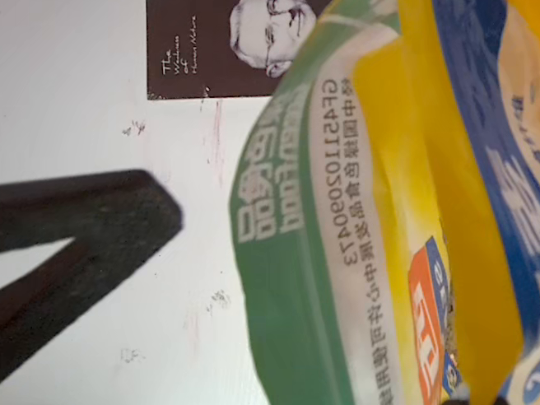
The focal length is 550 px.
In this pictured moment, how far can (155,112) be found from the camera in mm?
509

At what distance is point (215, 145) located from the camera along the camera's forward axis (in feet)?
1.562

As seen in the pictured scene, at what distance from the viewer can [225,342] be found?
1.613 feet

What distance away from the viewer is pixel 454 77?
0.299 ft

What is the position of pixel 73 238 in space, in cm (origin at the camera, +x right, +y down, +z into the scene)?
(-3.2, 0.5, 12.0)

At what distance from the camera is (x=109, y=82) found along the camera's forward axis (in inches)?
21.16

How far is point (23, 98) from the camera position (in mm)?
604

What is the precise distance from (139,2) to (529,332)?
0.480 m

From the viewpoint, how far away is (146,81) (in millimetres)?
501

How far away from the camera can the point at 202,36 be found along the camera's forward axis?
456 millimetres

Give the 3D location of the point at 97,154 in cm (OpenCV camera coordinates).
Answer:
(-13.6, -4.3, 55.4)

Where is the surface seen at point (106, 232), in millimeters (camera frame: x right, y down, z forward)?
(-28, 4, 122)

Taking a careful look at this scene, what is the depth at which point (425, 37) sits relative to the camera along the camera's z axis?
91 millimetres
